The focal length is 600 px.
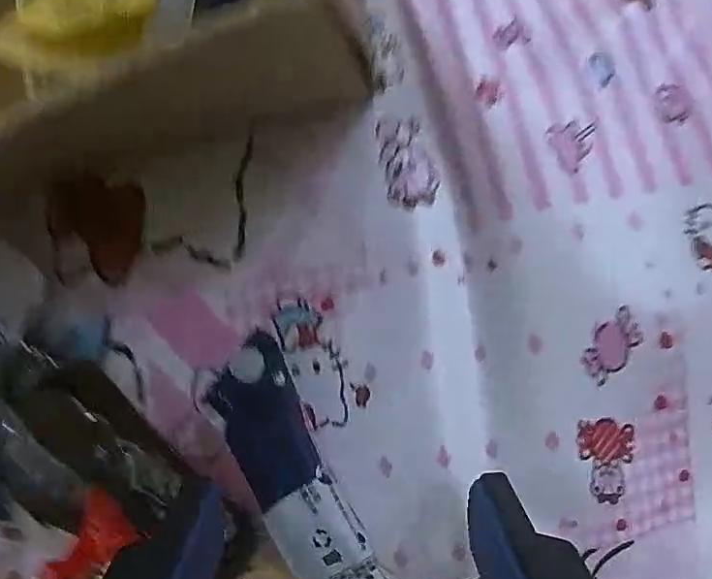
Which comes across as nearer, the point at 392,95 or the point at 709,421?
the point at 709,421

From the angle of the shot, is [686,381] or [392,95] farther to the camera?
[392,95]

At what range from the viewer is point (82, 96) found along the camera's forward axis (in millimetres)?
77

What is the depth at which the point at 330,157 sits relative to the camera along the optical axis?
0.530ft

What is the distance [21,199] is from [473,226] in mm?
134

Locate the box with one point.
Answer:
(139, 101)

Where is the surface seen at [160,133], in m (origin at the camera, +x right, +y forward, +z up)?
(-0.046, 0.132, 0.037)

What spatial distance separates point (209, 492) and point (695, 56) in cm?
16.0

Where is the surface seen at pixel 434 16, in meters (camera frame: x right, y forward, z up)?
(0.022, 0.153, 0.076)

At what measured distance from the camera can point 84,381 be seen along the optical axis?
0.503ft

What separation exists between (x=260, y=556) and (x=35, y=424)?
0.240 ft

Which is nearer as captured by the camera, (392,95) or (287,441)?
(287,441)

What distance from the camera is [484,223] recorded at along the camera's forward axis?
5.70 inches

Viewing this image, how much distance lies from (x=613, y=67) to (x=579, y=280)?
0.06 meters

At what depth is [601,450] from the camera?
5.17 inches

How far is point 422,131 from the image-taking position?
156 mm

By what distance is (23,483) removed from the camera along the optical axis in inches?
5.84

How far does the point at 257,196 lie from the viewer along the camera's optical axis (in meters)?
0.16
